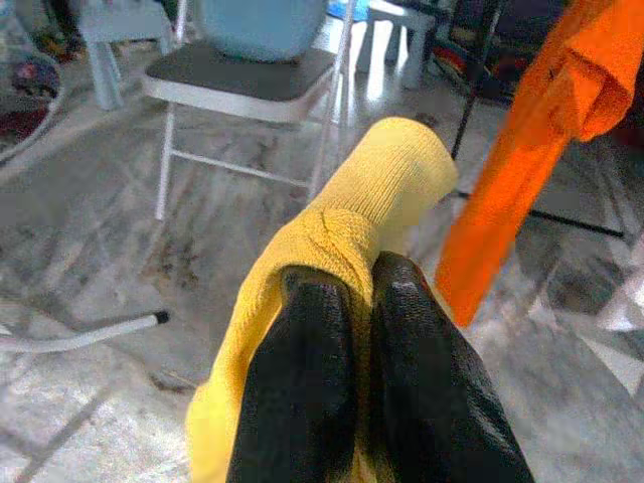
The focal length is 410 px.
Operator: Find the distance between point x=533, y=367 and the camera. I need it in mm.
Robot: 844
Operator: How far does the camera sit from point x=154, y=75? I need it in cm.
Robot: 80.6
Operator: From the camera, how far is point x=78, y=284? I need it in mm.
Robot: 909
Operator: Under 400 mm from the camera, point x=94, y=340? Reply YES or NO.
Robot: NO
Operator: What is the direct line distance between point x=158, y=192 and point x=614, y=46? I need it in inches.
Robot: 40.9
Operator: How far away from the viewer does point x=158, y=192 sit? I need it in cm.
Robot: 112.9
